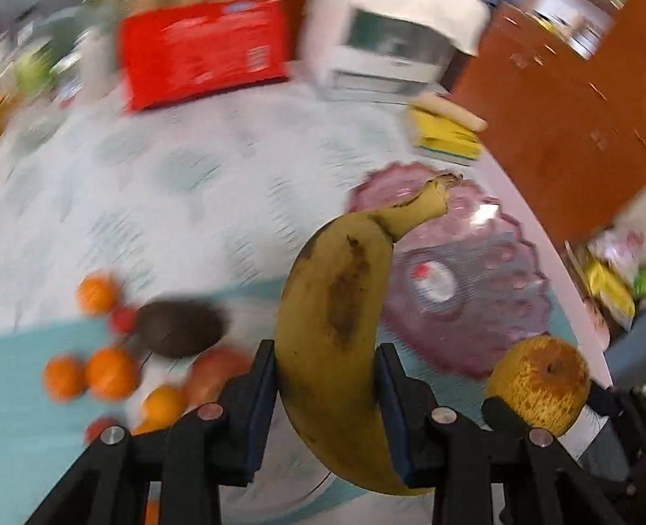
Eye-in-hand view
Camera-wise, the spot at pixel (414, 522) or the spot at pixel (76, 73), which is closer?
spot at pixel (414, 522)
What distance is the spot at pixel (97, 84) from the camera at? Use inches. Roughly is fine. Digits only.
16
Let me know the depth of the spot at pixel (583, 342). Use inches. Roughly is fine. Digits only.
17
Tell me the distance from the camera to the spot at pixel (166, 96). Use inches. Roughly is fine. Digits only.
16
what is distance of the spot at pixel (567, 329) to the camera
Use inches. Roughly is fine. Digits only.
17
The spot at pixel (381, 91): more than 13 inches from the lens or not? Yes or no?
yes
